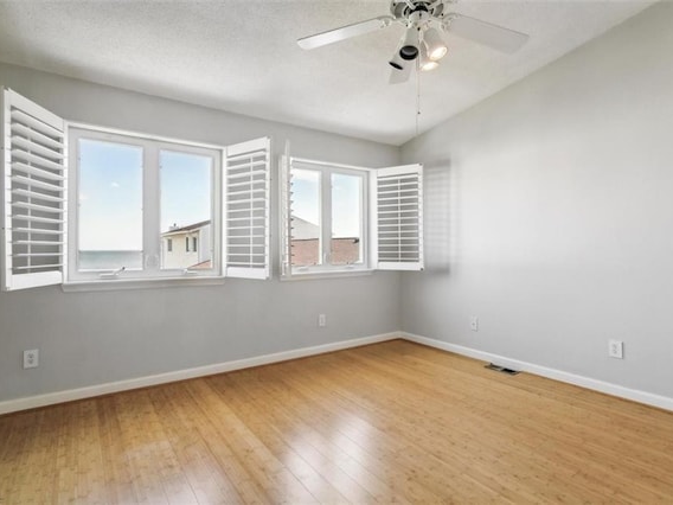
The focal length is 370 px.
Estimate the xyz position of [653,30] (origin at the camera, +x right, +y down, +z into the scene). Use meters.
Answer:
(2.29, -1.60, 2.69)

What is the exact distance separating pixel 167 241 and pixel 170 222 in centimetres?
17

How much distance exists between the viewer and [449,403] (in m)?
2.78

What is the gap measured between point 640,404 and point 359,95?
333cm

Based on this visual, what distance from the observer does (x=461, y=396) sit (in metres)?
2.91

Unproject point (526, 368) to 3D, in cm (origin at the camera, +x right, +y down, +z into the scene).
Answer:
(176, 107, 345)

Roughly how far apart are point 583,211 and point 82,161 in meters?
4.02

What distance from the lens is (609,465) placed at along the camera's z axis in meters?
1.96

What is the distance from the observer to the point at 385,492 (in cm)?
177

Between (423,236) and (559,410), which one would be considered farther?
(423,236)

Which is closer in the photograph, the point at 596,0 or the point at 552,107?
the point at 596,0

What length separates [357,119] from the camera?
3.92 m

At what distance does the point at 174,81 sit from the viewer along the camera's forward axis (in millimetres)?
2936

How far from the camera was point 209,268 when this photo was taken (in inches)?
136

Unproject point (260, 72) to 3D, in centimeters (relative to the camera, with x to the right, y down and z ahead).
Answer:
(-60, -142, 296)

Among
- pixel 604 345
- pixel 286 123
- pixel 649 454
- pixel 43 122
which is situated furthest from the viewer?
pixel 286 123

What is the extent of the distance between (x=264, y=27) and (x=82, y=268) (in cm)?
223

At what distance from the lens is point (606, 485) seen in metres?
1.80

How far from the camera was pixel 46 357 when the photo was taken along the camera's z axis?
271cm

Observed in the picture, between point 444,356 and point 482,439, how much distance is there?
173cm

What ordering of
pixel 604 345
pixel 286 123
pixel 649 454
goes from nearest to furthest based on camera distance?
1. pixel 649 454
2. pixel 604 345
3. pixel 286 123

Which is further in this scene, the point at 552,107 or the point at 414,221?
the point at 414,221

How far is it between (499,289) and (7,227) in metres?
3.82
